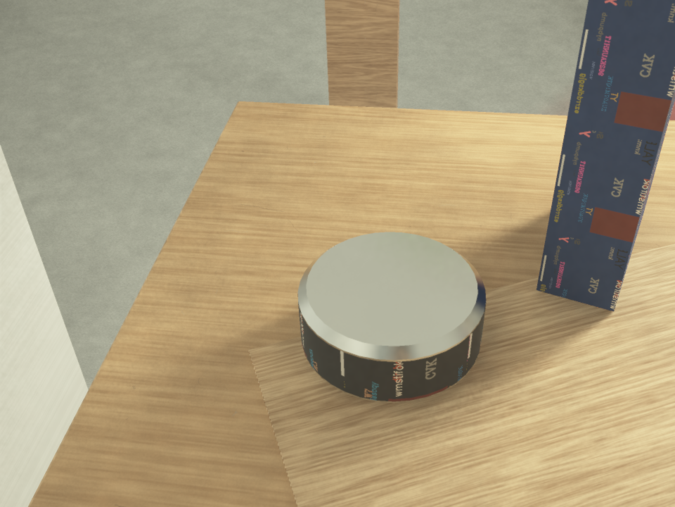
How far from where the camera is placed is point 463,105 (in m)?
1.874

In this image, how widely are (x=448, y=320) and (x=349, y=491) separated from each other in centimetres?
8.2

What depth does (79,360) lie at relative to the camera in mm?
1249

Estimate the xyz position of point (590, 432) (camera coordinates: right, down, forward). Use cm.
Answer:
(10.6, 7.5, 31.9)

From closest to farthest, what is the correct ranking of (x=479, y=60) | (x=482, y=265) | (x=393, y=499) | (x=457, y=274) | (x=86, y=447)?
(x=393, y=499)
(x=86, y=447)
(x=457, y=274)
(x=482, y=265)
(x=479, y=60)

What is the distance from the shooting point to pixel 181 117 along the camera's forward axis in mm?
1874

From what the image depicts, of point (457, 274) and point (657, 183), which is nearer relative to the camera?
point (457, 274)

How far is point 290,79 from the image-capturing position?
2.016 metres

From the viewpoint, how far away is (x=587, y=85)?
0.313 metres

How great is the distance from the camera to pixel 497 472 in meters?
0.306

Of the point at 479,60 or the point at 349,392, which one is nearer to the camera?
the point at 349,392

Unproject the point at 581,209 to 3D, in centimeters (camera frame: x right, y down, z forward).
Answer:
(11.1, -2.0, 34.8)

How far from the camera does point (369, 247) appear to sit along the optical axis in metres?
0.364

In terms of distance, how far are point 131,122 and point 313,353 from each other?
1.644 meters

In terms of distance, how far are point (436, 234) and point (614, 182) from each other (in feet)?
0.387

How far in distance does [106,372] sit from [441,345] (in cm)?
15.7

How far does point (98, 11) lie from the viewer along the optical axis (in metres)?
2.427
